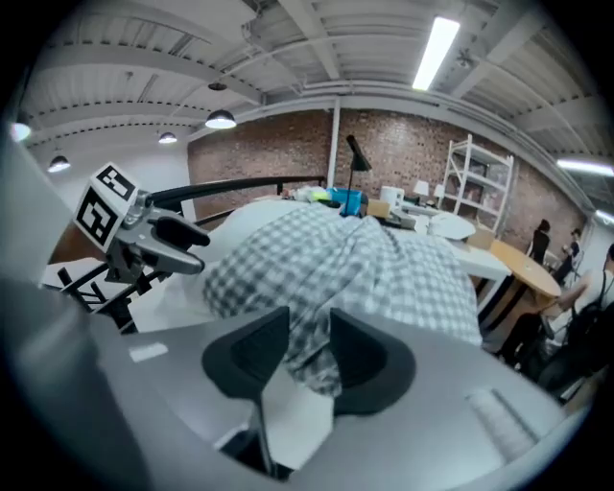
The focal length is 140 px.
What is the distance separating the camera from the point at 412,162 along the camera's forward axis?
2096 mm

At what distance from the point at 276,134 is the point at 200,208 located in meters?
4.432

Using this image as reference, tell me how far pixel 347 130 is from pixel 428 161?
1585mm

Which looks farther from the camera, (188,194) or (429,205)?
(429,205)

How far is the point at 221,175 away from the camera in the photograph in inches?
156.75

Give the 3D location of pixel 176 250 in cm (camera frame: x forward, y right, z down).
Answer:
(14.8, -17.2, 1.5)

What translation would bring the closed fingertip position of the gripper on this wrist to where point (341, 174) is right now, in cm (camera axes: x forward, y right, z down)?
(259.5, 63.4, -134.5)

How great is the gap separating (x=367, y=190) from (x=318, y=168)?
3.578ft

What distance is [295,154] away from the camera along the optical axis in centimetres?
289.3

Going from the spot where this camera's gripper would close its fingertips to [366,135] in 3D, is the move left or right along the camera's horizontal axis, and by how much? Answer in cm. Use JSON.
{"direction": "right", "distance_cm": 106.6}

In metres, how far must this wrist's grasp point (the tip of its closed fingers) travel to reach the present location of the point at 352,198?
1.004

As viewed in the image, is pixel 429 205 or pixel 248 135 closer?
pixel 429 205

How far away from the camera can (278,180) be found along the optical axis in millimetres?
1465

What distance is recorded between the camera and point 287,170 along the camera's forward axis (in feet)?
10.205

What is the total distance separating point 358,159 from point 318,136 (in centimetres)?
244.0

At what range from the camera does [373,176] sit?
2476 mm

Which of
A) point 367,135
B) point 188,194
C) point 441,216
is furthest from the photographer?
point 367,135

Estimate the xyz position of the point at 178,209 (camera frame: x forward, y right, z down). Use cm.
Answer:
(438.2, -500.1, -113.2)

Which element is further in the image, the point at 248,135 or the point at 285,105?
the point at 248,135

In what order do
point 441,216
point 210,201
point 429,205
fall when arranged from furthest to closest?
point 210,201 → point 429,205 → point 441,216

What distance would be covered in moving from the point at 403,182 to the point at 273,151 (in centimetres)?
286.6

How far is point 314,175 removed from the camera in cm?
291.5

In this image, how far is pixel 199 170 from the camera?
4.365 meters

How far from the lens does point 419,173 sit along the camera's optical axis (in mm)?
2103

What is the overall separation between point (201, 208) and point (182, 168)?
1803 mm

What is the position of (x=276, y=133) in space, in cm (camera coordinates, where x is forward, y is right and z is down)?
(285.6, -75.0, -242.0)
